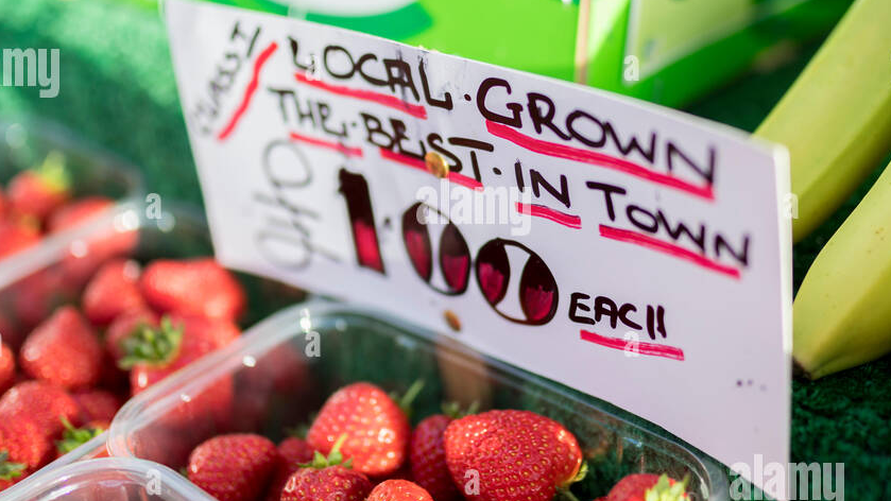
Tell me the distance from the viewpoint to the white cardboard sign at (x=502, y=214). I need it in millimetres. Just the number.
Answer: 403
What is the distance between the camera and the plastic container of strawberries at (x=445, y=373) in millimetres? Just the number.
Answer: 451
What's the z-distance of the spot at pixel (x=95, y=189) from the camera in millimetres? Just the number.
Answer: 576
Compute the depth of the spot at pixel (x=836, y=337) in camera coordinates. I need it in millimetres. Just the number.
Answer: 365
